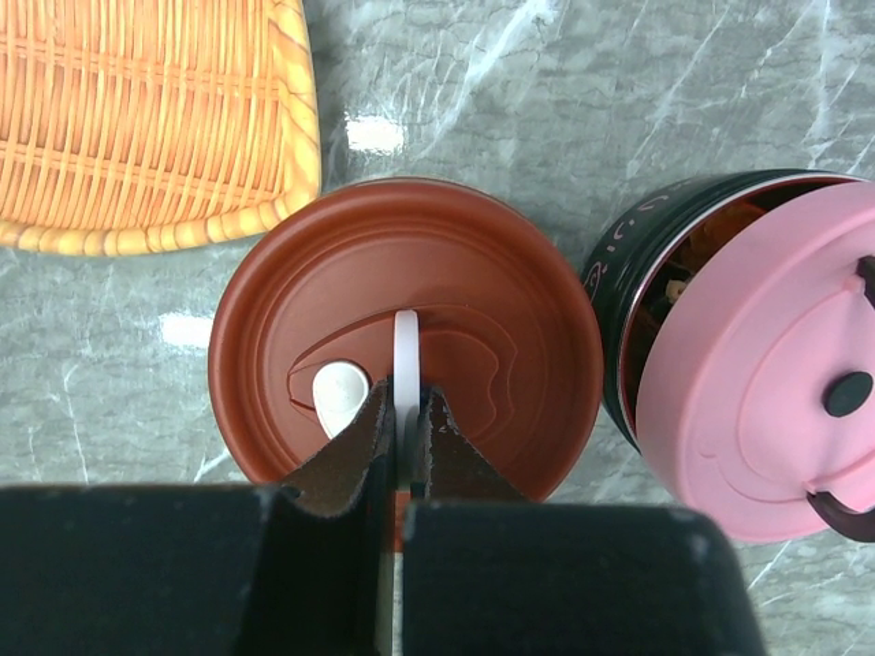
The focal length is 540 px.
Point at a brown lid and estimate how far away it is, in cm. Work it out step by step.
Location: (477, 289)
Opposite edges: (215, 322), (600, 346)
Size in the image = √((600 - 215)² + (346 - 322)²) = 386 px
True size ≈ 10.7 cm
Depth = focal length · true size / size in the image = 540 · 10.7 / 386 = 15.0 cm
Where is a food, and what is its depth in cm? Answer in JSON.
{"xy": [692, 253], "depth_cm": 17.1}
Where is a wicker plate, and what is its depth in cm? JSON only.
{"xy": [149, 123], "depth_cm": 20.4}
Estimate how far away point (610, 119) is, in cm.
21.9
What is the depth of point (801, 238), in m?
0.138
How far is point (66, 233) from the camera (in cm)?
20.4
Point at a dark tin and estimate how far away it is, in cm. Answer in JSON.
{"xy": [621, 294], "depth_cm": 18.1}
